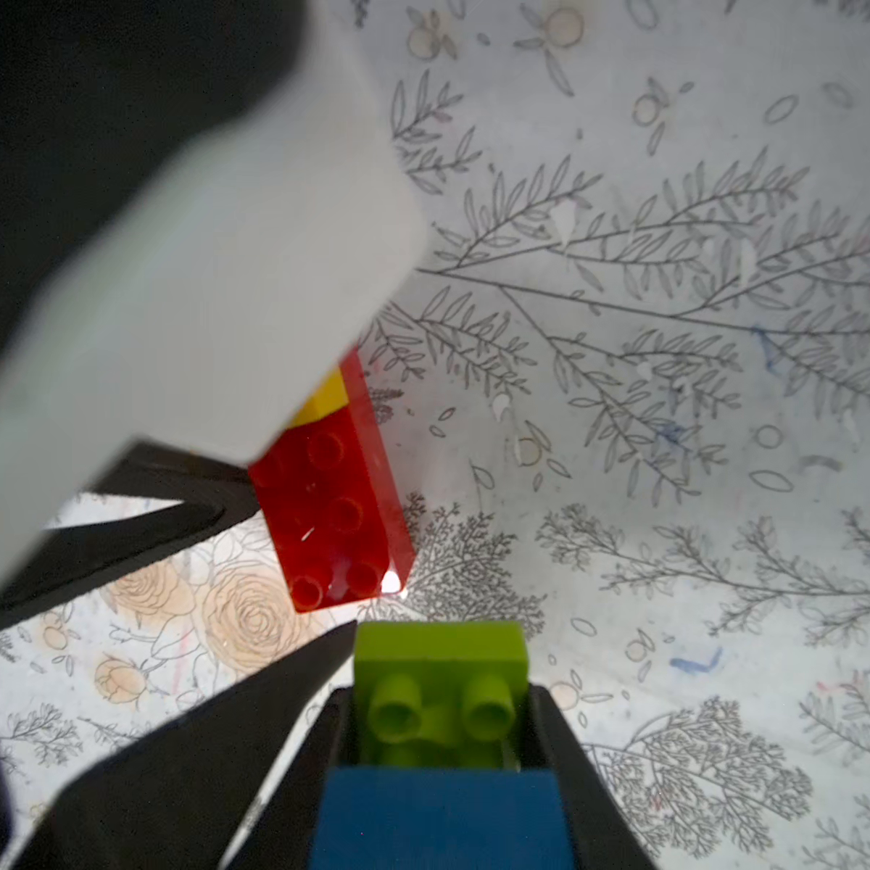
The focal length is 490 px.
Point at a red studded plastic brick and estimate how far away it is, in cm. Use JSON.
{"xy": [322, 478], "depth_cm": 11.6}
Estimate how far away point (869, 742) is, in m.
0.140
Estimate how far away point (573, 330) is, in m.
0.129
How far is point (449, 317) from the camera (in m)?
0.132
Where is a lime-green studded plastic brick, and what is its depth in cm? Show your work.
Position in the image: (438, 675)
Endpoints: (354, 695), (525, 695)
Apparent span = 525 - 354 = 171 px
Actual span ≈ 3.1 cm
Depth = focal length * actual span / apparent span = 490 * 3.1 / 171 = 8.9 cm
